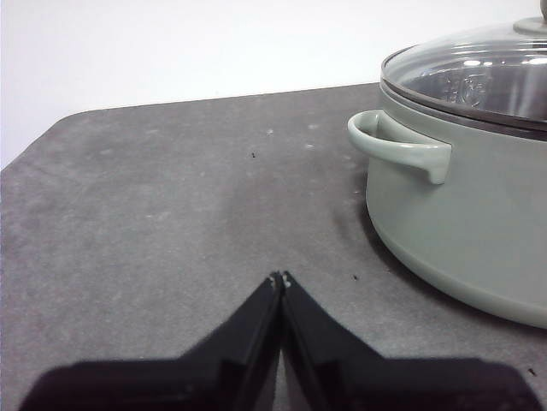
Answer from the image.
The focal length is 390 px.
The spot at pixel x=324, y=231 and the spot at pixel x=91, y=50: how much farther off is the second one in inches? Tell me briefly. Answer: Around 13.7 inches, I think.
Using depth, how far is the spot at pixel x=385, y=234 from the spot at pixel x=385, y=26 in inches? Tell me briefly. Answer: 22.7 inches
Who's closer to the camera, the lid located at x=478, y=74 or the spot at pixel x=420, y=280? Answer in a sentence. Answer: It's the spot at pixel x=420, y=280.
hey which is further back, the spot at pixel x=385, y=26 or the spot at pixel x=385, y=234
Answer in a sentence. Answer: It's the spot at pixel x=385, y=26.
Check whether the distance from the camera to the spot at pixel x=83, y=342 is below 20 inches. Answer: yes
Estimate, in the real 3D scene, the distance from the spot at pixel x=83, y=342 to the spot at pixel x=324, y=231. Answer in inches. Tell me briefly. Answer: Around 8.4 inches, point to point.
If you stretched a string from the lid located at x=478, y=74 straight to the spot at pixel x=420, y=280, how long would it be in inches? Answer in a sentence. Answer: My estimate is 7.7 inches.
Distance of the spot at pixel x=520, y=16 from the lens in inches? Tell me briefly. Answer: 28.9 inches.
